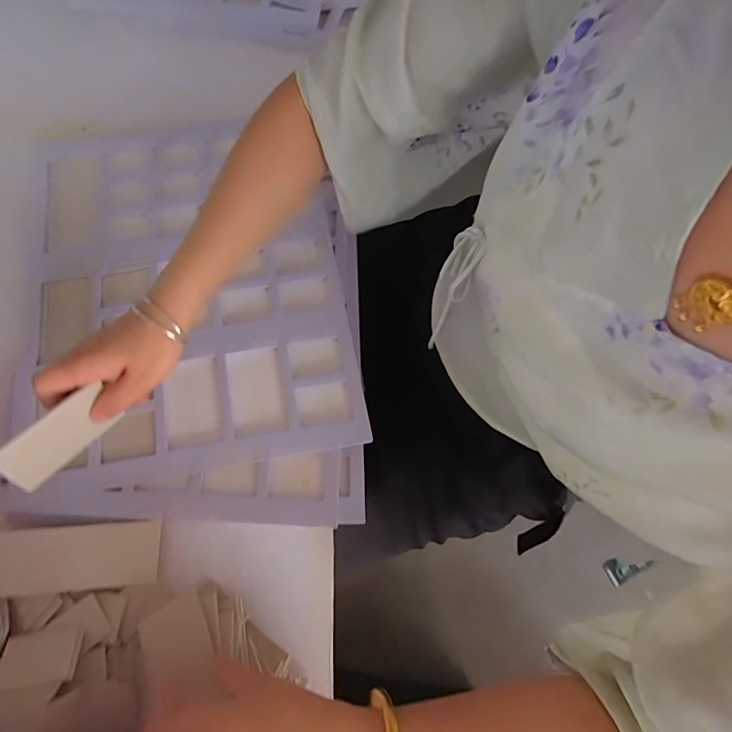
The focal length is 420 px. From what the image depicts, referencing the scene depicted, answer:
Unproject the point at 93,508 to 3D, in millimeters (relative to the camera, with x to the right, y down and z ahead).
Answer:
(-262, 136, 379)

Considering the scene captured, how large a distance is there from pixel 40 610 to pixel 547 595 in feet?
3.904

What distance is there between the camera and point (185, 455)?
39.6 cm

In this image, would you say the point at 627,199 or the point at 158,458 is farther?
the point at 158,458

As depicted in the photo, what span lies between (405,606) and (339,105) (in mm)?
1218

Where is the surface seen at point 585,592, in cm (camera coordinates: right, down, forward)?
(55.8, 58.9, 117.4)

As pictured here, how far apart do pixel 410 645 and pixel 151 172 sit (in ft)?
3.950

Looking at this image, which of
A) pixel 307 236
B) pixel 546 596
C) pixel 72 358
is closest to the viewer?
pixel 72 358

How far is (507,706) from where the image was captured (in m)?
0.295

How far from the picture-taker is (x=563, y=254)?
24.9 centimetres

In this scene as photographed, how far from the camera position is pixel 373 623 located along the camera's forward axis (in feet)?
3.739

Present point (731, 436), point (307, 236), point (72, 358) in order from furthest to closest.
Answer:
point (307, 236) > point (72, 358) > point (731, 436)

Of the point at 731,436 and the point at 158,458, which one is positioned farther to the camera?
the point at 158,458

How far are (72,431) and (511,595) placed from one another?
3.996ft

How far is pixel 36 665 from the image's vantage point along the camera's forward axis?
0.323m

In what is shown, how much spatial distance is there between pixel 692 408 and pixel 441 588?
3.794ft

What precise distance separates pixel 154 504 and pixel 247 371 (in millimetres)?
156

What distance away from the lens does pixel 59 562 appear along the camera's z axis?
36.1 centimetres

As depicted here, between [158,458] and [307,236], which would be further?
[307,236]

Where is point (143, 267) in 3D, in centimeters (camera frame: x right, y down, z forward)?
(-25.6, -11.2, 45.3)

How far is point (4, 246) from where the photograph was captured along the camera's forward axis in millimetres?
457

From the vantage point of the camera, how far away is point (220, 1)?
21.65 inches

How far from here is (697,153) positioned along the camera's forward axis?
17.9cm
